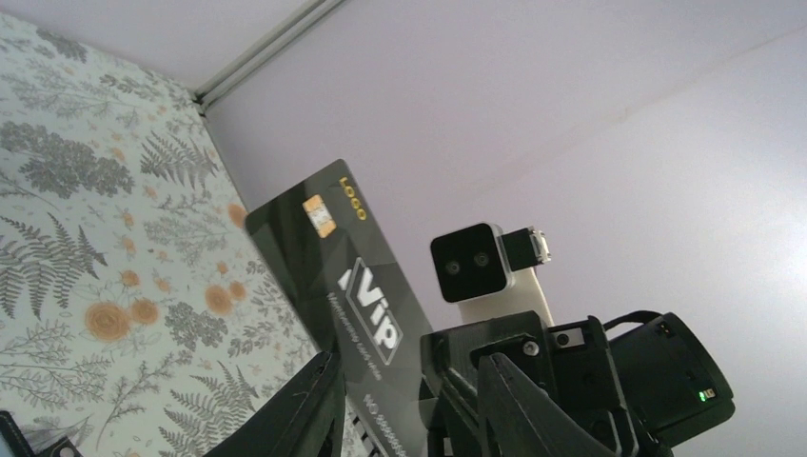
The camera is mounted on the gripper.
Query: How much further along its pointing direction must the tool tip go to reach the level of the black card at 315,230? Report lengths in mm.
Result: 30 mm.
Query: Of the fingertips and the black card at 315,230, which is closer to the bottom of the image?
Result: The fingertips.
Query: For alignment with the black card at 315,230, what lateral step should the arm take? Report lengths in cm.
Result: 2.7 cm to the left.
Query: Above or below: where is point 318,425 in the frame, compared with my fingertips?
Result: Below.
